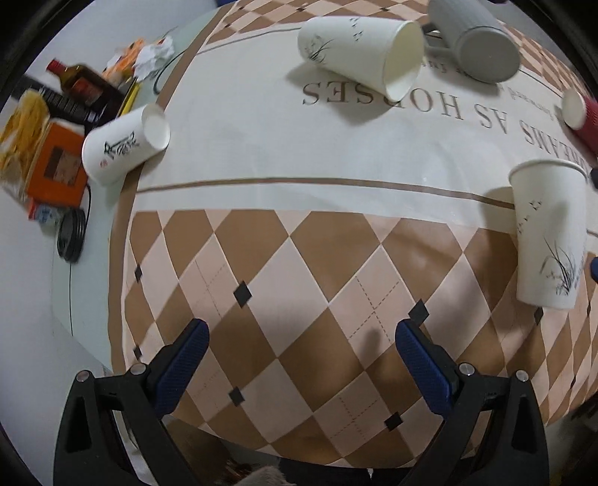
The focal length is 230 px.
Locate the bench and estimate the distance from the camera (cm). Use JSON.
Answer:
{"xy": [283, 269], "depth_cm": 15.0}

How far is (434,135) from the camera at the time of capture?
137 millimetres

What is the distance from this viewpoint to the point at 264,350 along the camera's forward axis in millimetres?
147

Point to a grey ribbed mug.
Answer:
(478, 45)

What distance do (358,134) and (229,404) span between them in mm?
231

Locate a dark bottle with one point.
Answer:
[78,82]

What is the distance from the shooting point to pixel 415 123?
0.141 metres

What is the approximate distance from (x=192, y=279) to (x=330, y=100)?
0.182 meters

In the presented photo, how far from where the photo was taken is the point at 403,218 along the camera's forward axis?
0.451 ft

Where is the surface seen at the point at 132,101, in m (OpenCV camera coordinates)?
(-0.267, -0.240, 0.227)

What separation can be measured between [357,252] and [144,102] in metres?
0.358

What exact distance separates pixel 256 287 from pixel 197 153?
0.435 ft

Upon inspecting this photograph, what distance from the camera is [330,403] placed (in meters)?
0.134

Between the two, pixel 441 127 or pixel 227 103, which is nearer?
pixel 441 127

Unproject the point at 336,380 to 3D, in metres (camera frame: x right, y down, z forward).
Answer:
(0.024, 0.084, 0.135)

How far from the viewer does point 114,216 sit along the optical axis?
7.90 inches

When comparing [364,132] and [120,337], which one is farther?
[120,337]

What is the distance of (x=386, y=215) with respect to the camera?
14.0 cm

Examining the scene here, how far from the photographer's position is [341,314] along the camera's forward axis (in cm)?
14.0

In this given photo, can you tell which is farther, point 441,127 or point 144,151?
point 144,151
